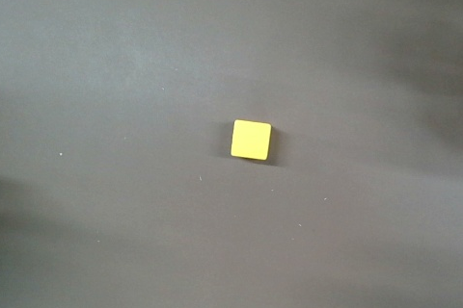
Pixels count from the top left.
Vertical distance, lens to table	56.5 cm.
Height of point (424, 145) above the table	0.0 cm.
